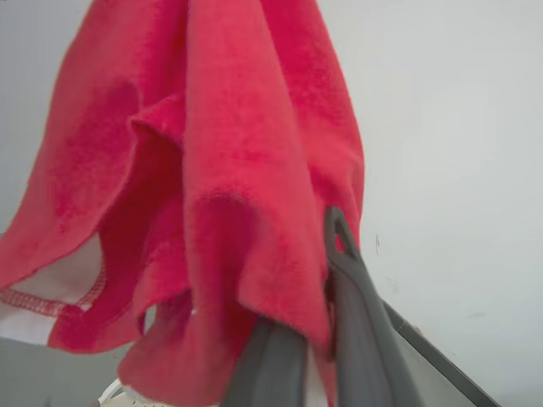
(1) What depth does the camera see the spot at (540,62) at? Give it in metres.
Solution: I'd estimate 0.389 metres.
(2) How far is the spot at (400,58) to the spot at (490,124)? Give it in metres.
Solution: roughly 0.183 metres
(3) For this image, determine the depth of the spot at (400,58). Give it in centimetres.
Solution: I'd estimate 49.6 centimetres.
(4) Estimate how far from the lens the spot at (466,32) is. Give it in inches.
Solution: The depth is 17.2 inches.
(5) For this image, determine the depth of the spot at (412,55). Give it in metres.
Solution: That's 0.487 metres.
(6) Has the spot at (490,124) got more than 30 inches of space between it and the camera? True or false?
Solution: False.
